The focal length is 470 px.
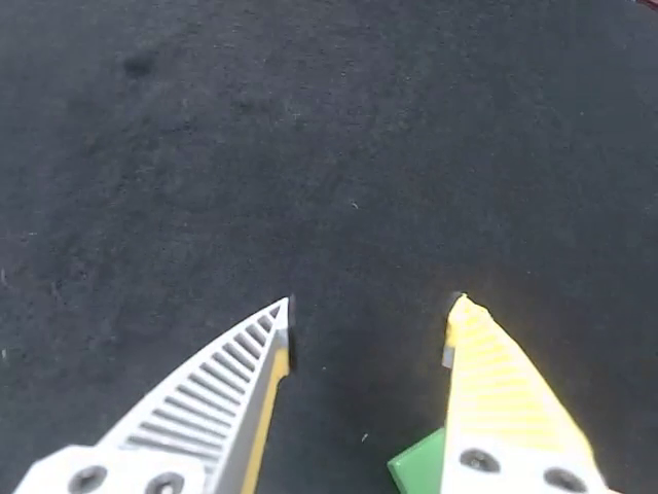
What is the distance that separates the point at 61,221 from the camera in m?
0.176

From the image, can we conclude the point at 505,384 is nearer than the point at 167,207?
Yes

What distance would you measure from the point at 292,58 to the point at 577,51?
0.523 ft

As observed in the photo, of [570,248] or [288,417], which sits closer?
[288,417]

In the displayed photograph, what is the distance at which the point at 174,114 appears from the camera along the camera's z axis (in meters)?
0.199

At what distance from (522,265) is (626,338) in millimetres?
53

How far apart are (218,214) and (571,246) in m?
0.156

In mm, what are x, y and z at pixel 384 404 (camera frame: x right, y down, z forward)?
(24, 60, 173)

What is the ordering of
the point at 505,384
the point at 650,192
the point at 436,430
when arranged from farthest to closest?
the point at 650,192 > the point at 436,430 > the point at 505,384

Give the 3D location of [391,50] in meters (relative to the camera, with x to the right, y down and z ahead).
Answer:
(0.036, -0.095, 0.234)

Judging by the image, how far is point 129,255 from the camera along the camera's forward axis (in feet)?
0.576

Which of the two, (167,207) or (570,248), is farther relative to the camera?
(570,248)

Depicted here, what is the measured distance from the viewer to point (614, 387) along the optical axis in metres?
0.191

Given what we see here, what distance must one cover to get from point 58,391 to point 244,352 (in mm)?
90

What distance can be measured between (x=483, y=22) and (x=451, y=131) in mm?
76

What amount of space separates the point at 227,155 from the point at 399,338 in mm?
103

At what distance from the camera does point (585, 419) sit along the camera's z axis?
0.605 feet

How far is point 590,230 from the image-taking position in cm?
21.7

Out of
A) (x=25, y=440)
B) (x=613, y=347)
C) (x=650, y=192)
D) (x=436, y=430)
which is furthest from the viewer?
(x=650, y=192)

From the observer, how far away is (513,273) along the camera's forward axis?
7.93 inches

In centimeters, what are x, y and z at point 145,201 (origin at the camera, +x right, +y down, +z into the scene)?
(-6.8, -1.6, 18.4)

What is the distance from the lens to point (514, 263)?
20.3cm

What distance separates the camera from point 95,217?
17.8 cm
